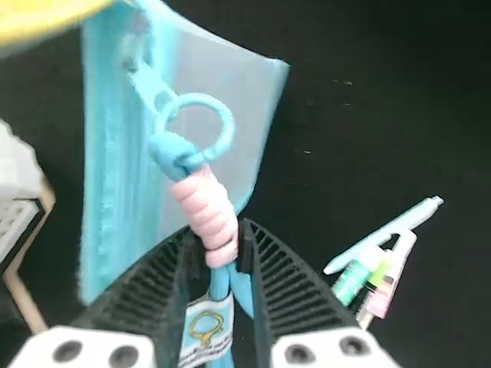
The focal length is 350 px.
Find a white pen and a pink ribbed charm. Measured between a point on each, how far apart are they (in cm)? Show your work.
White pen: at (418, 214), depth ≈ 34.8 cm
Pink ribbed charm: at (202, 195), depth ≈ 11.3 cm
Difference across the image ≈ 19.2 cm
Depth difference = 34.8 - 11.3 = 23.5 cm
Total distance = sqrt(difference across the image^2 + depth difference^2) = sqrt(19.2^2 + 23.5^2) = 30.3 cm
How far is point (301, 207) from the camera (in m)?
0.33
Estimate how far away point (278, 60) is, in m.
0.34
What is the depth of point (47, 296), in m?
0.28
